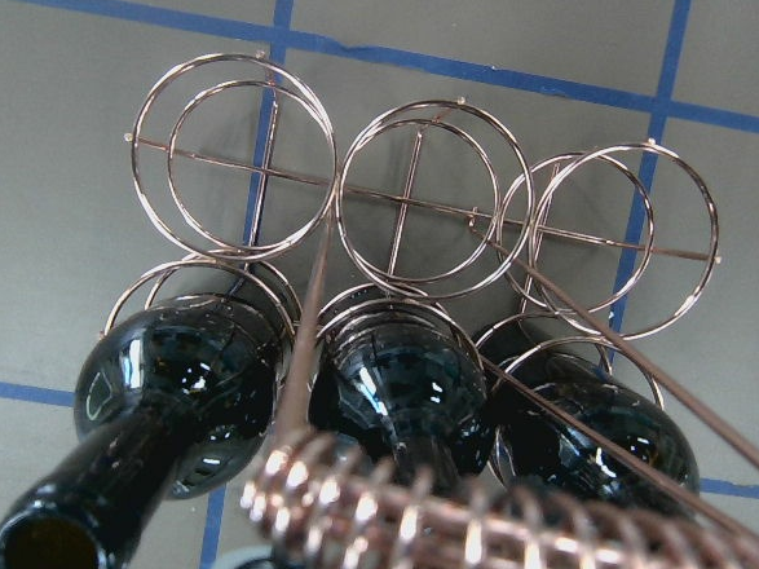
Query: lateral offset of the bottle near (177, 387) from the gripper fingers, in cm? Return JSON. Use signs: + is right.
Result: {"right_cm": -7.6}
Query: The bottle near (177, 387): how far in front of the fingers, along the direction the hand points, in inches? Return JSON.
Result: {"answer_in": 1.6}
